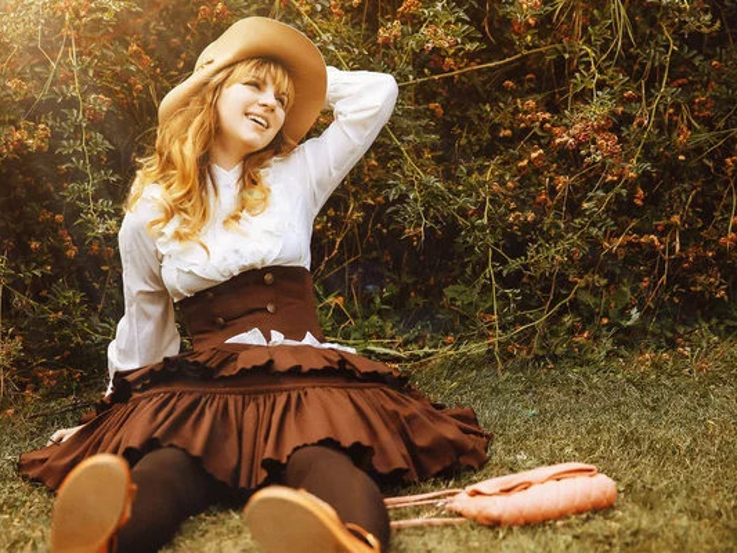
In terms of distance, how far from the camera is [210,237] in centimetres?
218

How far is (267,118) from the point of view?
227cm

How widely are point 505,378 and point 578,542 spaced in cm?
155

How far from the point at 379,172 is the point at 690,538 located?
1903 mm

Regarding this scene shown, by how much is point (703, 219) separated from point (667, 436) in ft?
4.82

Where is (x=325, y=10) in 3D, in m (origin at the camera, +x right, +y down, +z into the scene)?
(-0.15, -0.91, 3.02)

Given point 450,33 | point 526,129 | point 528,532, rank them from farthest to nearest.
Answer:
point 526,129
point 450,33
point 528,532

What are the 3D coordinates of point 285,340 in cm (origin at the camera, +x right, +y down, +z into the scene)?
(-20, 16, 213)

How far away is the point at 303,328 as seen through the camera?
218 cm

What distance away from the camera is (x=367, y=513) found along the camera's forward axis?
1.55 m

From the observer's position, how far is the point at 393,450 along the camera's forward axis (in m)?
1.92

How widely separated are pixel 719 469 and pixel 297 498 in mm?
1109

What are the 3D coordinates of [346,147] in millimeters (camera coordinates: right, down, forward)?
(-60, -349, 2374)

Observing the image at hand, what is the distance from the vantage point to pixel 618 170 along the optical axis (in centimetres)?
308

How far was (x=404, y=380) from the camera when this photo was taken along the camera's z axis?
2185mm

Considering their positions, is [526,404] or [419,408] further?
[526,404]

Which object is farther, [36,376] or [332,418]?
[36,376]

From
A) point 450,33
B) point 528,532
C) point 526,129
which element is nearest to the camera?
point 528,532

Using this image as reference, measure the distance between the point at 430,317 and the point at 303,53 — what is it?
1.52 m

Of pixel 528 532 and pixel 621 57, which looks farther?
pixel 621 57

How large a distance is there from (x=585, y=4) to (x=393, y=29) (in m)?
0.77

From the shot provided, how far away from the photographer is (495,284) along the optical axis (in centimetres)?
320

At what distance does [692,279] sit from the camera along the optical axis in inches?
136
